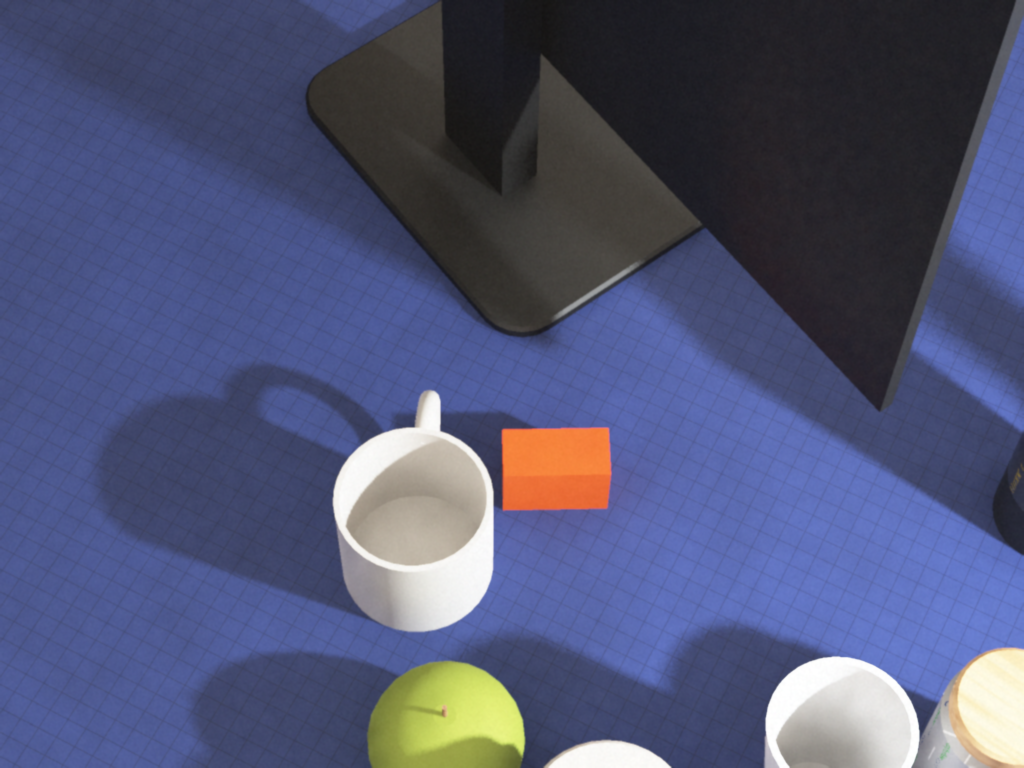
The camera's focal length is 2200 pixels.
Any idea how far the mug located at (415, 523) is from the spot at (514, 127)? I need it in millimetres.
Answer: 226 mm
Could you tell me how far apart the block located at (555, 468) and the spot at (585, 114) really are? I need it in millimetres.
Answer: 250 mm
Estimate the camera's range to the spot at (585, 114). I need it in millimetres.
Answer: 1291 mm
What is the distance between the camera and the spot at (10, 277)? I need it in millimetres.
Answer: 1245 mm
